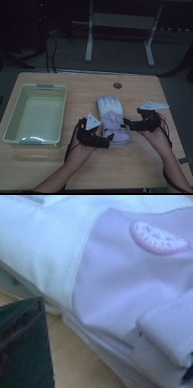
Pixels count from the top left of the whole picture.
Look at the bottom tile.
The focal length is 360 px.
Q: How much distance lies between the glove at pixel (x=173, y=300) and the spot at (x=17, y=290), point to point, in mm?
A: Somewhere around 116 millimetres.
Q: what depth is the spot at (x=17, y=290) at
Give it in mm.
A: It's about 234 millimetres away.
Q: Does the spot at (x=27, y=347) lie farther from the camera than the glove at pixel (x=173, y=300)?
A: no
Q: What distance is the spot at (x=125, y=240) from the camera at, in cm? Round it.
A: Maybe 17 centimetres.
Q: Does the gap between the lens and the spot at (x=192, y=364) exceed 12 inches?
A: no
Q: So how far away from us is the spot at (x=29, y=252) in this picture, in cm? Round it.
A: I'd say 19 centimetres.
